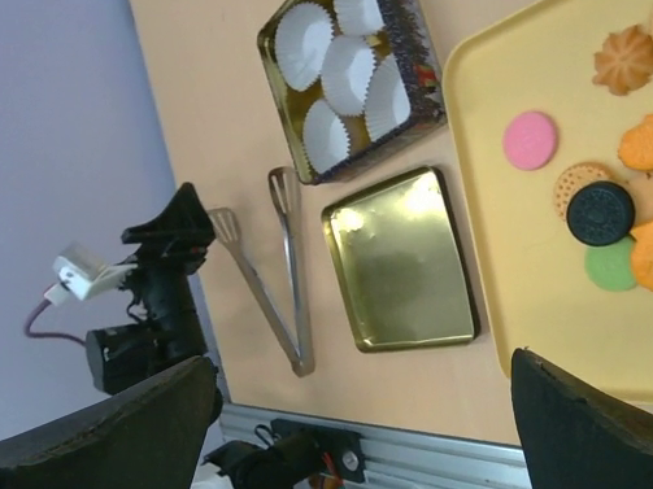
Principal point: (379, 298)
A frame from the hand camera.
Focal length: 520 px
Input: What is the position of the pink cookie in m, measured from the camera along the axes x right, y down, z forward?
Output: (0.119, -0.126, 0.402)
